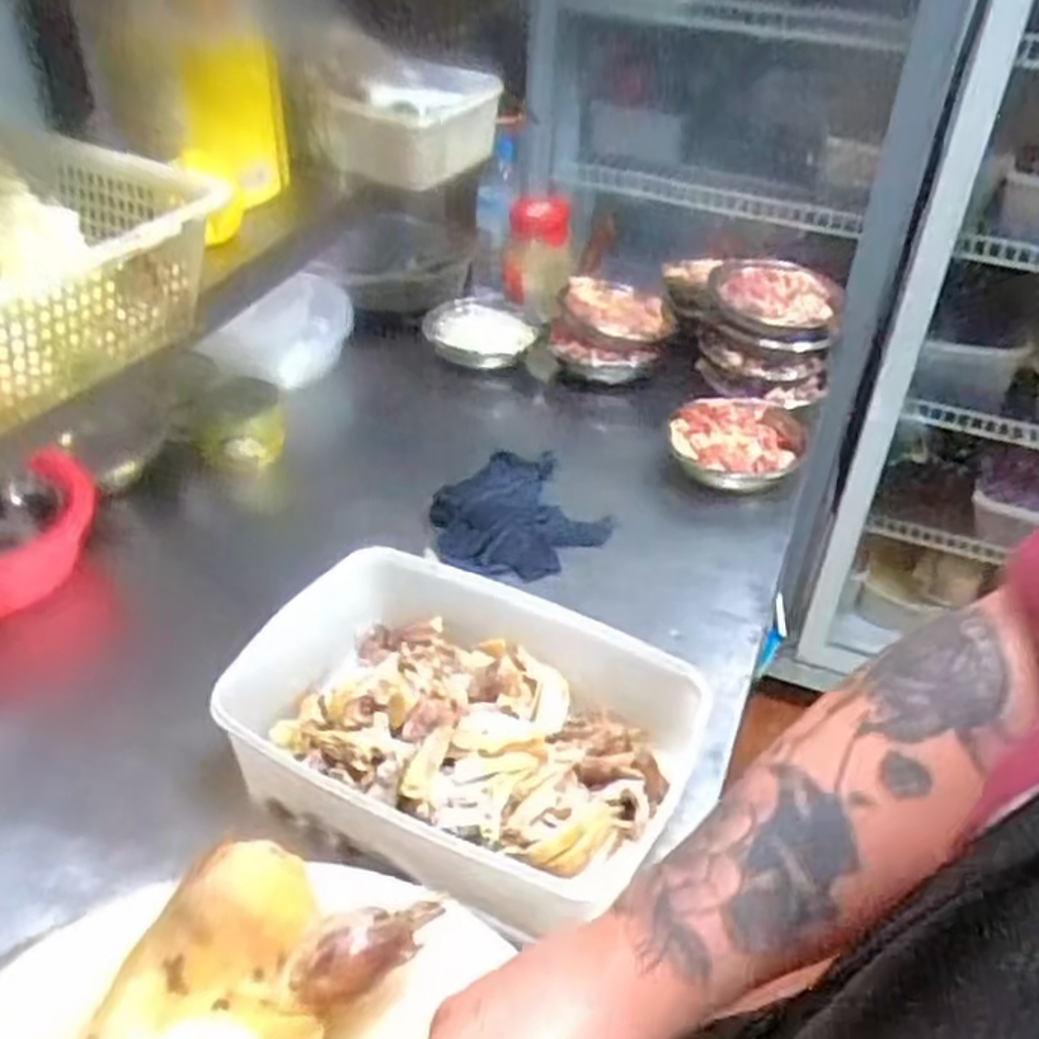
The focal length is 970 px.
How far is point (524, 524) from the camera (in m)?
0.983
